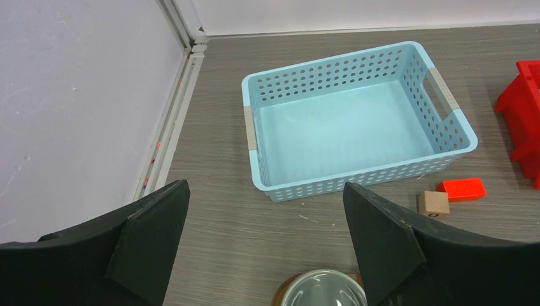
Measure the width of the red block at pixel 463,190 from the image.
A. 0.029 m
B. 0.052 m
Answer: A
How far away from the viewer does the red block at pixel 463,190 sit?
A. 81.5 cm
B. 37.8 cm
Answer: B
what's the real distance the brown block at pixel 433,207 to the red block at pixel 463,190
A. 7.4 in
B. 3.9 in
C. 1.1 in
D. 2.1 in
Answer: D
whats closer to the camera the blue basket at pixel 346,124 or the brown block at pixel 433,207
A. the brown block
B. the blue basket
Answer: A
